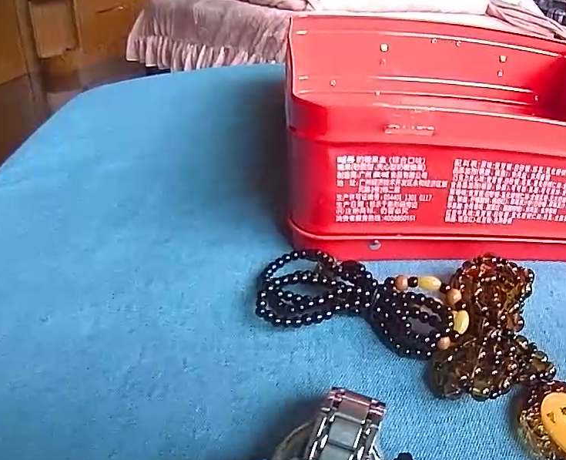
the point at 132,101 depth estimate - 404 mm
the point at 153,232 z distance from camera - 222 mm
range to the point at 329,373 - 147 mm
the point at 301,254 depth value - 192 mm
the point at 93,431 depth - 132 mm
